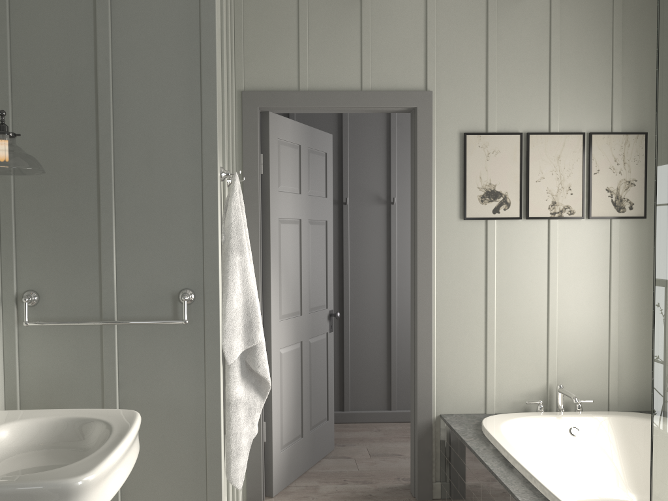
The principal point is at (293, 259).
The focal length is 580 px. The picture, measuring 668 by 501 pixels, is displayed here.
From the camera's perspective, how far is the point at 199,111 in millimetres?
2020

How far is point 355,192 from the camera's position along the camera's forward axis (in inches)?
172

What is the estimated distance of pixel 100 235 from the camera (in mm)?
2014

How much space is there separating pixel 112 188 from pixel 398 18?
187 centimetres

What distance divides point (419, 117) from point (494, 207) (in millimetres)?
620

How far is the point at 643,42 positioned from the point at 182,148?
2.61 m

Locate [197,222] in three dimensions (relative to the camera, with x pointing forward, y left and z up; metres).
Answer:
(2.03, 0.34, 0.13)

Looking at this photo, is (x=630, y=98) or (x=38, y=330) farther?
(x=630, y=98)

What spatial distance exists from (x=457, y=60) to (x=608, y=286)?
4.80ft

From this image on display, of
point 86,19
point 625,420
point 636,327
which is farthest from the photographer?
point 636,327

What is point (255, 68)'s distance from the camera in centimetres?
303

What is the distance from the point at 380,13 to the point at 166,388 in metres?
2.21

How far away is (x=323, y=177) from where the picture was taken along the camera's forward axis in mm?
3677

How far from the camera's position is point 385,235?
440 centimetres

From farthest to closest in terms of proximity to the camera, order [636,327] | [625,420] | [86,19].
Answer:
[636,327] > [625,420] > [86,19]

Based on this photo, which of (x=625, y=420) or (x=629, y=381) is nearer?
(x=625, y=420)

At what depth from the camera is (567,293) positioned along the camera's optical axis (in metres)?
3.12

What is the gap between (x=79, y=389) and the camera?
2.04 m

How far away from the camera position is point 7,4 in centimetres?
198

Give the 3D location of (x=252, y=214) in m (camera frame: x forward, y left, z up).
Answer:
(3.04, 0.21, 0.23)

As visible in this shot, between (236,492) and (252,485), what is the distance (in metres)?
0.25

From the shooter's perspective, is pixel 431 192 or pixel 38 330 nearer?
pixel 38 330

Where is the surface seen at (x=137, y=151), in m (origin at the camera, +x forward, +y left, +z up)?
(2.02, 0.54, 0.38)
